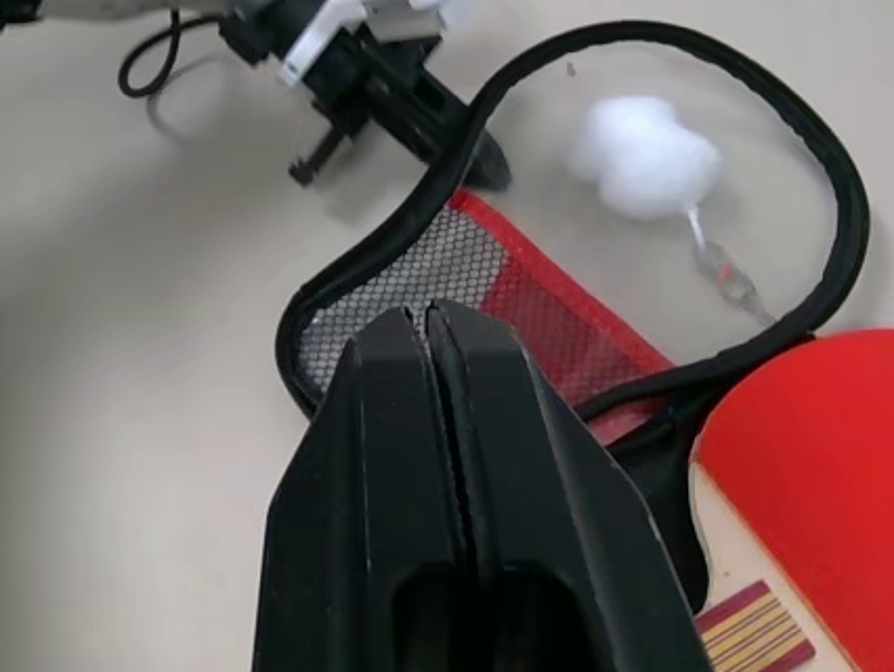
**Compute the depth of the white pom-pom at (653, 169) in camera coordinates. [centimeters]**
approx. 37.2 cm

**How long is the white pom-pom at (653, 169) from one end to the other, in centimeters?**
approx. 6.6 cm

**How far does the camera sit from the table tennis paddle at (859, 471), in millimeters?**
approx. 294 mm

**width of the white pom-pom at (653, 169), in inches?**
approx. 1.8 in

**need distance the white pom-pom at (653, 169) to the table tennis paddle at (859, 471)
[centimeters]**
approx. 14.7 cm

